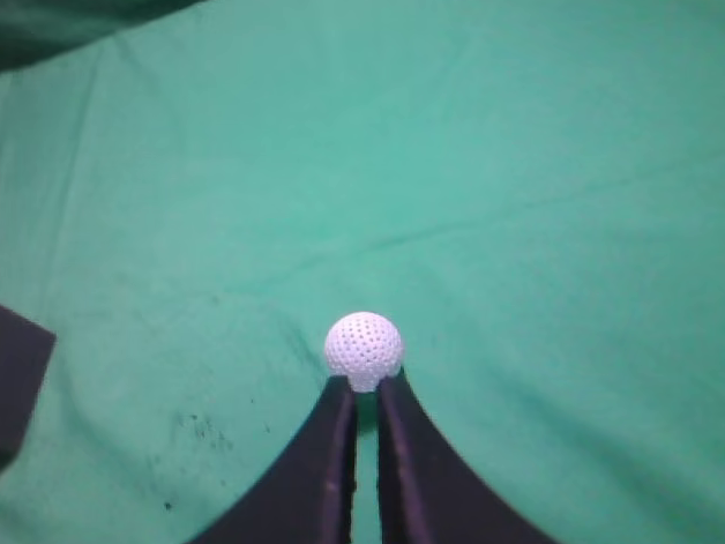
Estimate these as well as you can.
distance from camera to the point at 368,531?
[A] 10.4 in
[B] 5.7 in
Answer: [A] 10.4 in
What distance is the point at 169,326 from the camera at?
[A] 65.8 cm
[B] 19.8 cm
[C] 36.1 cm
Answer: [C] 36.1 cm
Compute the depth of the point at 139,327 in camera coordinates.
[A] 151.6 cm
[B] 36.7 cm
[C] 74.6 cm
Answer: [B] 36.7 cm
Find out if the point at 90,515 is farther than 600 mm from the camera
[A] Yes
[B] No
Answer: [B] No
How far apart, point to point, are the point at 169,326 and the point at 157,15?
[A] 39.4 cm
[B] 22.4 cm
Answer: [A] 39.4 cm
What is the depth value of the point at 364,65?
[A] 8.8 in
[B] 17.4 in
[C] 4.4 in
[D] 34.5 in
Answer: [B] 17.4 in
